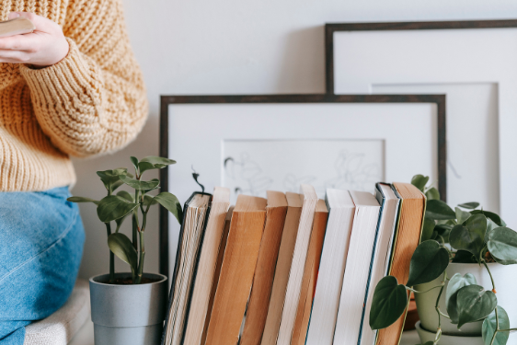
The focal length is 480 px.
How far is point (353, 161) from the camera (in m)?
0.741
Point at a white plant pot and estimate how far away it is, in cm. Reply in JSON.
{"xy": [505, 295], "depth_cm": 51.8}
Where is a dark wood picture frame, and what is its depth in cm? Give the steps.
Pixel: (289, 99)
Edges: (159, 155), (443, 105)
Size in pixels = √((443 − 159)² + (155 − 105)²) = 288 px
True size ≈ 43.8 cm
Distance = focal length × true size / size in pixels = 480 × 43.8 / 288 = 73.0 cm
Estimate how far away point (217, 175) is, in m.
0.737
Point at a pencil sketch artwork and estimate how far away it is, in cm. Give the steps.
Pixel: (301, 166)
Edges: (224, 167), (382, 162)
Size in pixels = √((382 − 224)² + (167 − 162)²) = 158 px
True size ≈ 24.4 cm
Distance = focal length × true size / size in pixels = 480 × 24.4 / 158 = 74.1 cm
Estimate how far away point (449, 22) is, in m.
0.741
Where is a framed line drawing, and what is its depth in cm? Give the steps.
Pixel: (297, 143)
Edges: (162, 155), (443, 130)
Size in pixels = √((443 − 162)² + (155 − 130)²) = 282 px
True size ≈ 43.3 cm
Distance = focal length × true size / size in pixels = 480 × 43.3 / 282 = 73.7 cm
